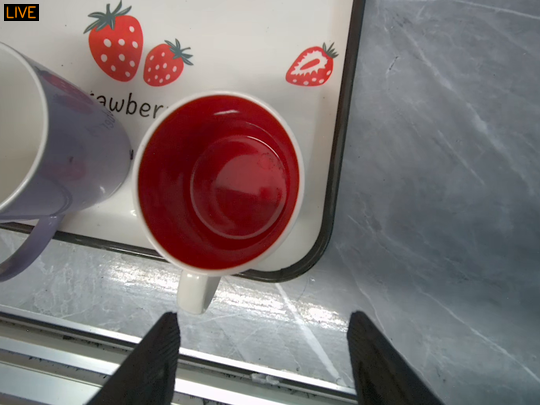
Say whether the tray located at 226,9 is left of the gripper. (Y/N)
Y
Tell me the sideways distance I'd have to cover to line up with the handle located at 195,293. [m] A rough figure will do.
0.04 metres left
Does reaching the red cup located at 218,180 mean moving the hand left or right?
left
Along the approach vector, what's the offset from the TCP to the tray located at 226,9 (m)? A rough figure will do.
about 0.19 metres
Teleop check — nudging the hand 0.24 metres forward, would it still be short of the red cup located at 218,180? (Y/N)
N
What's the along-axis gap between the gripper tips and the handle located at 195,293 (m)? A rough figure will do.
about 0.04 metres
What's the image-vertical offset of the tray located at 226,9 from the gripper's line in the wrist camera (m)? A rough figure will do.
0.10 metres up
